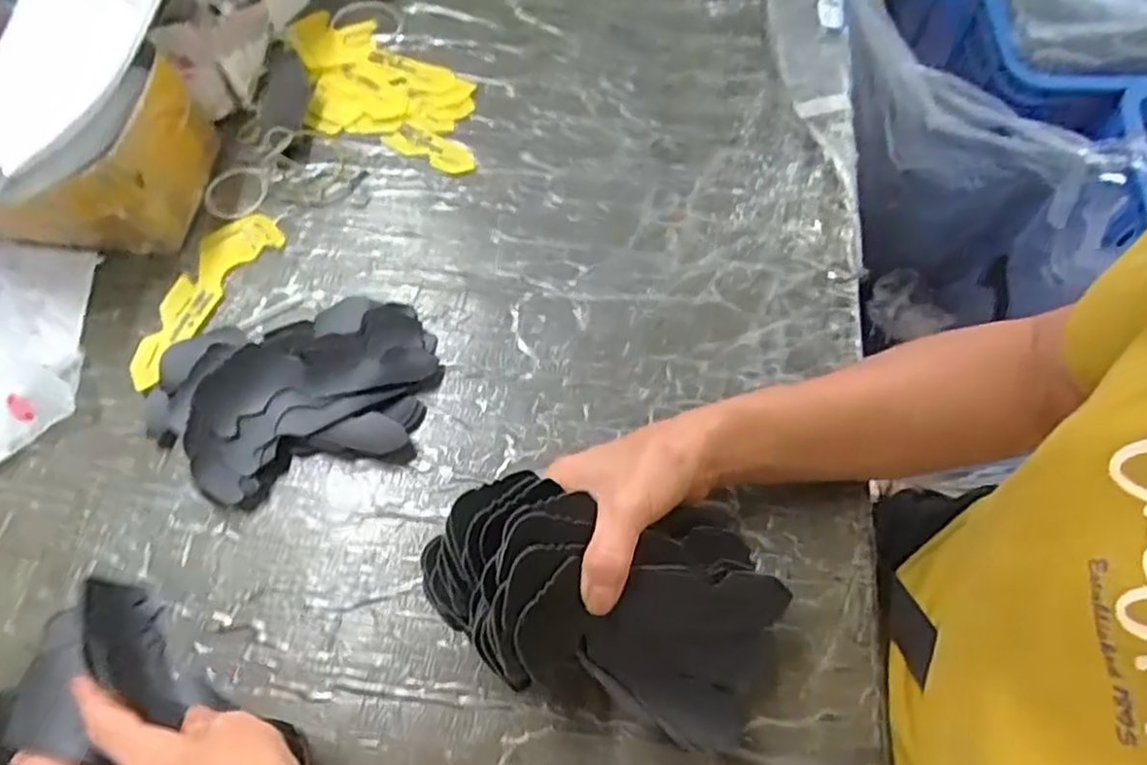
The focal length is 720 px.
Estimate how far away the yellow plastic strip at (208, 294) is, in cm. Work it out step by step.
Edge pixels: (276, 220), (130, 377)
Physical size ~ 15.0 cm
Apparent size = sqrt((276 - 130)**2 + (377 - 220)**2) = 214 px
Depth = focal length * physical size / apparent size = 720 * 15.0 / 214 = 50.5 cm
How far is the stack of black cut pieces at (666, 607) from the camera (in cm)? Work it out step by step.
Edge pixels: (426, 546), (767, 662)
Physical size ~ 18.1 cm
Apparent size = sqrt((767 - 426)**2 + (662 - 546)**2) = 360 px
Depth = focal length * physical size / apparent size = 720 * 18.1 / 360 = 36.2 cm
